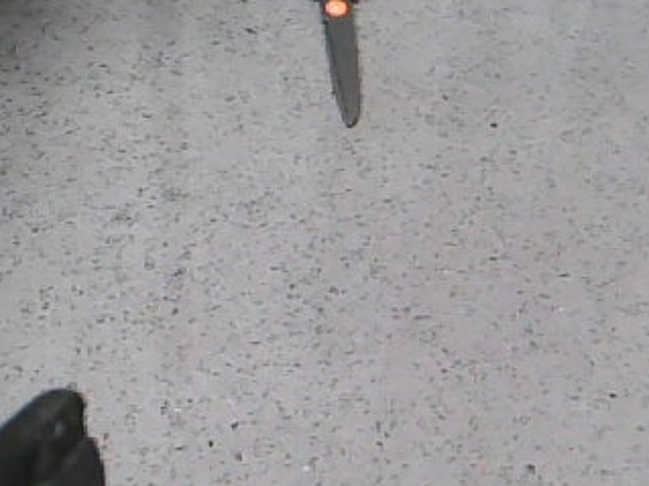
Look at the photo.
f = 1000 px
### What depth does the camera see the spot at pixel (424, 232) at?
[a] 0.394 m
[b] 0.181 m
a

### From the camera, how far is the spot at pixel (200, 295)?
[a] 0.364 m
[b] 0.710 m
a

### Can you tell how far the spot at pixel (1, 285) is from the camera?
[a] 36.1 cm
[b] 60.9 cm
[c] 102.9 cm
a

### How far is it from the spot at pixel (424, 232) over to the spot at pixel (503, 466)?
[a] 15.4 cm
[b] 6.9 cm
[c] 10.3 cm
c

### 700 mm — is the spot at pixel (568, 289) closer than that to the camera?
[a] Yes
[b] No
a

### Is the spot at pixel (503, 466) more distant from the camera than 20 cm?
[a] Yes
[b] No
a

